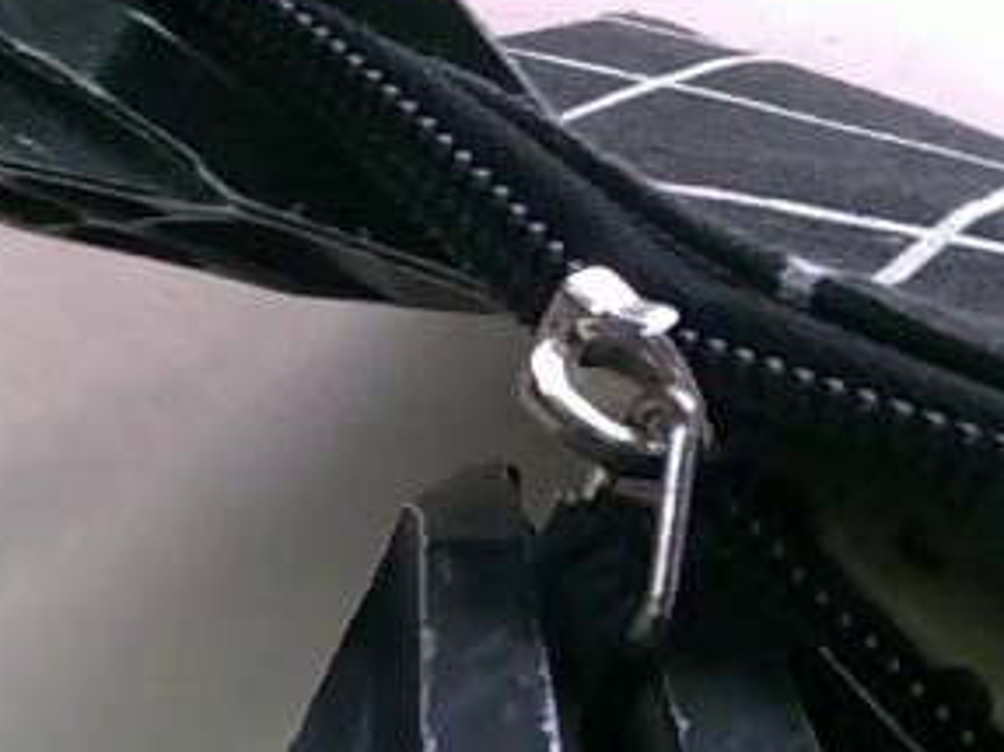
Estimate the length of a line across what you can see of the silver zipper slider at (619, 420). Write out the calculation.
Actual size ≈ 1.8 cm
Endpoints: (576, 273), (674, 609)
Size in pixels = √((674 − 576)² + (609 − 273)²) = 350 px
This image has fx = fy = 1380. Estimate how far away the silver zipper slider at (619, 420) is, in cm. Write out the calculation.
Distance = focal length × actual size / size in pixels = 1380 × 1.8 / 350 = 7.1 cm
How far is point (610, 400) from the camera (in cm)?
7.4
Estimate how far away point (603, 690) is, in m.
0.071
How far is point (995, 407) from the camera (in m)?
0.069
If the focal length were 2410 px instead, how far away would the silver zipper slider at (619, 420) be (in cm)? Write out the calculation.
Distance = focal length × actual size / size in pixels = 2410 × 1.8 / 350 = 12.4 cm
